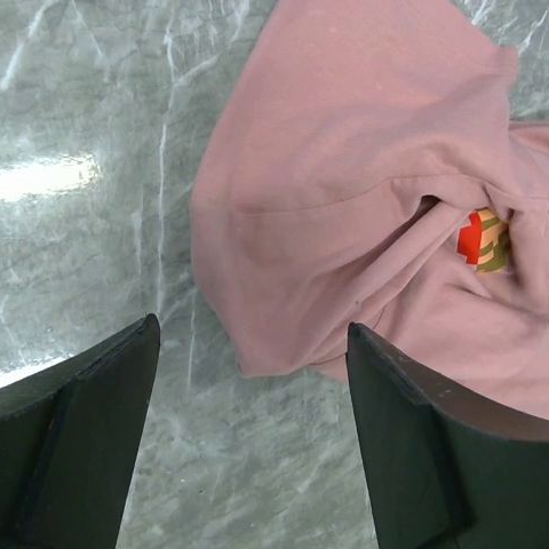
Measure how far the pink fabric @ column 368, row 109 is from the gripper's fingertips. About 18.6 cm.
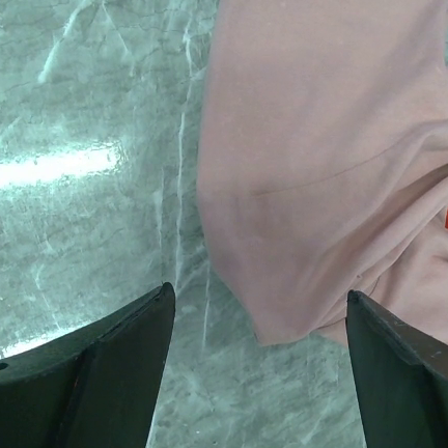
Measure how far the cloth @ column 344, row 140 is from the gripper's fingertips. About 15.2 cm.
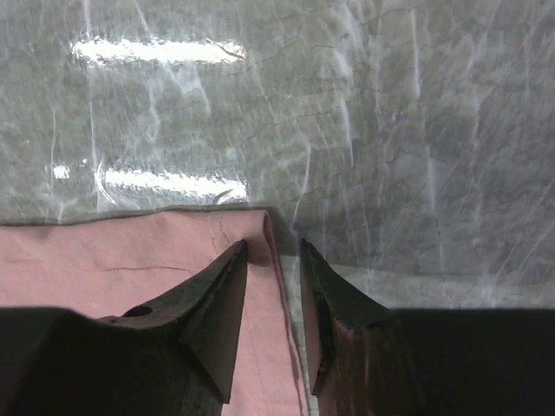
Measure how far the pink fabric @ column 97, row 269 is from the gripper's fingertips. About 9.7 cm.
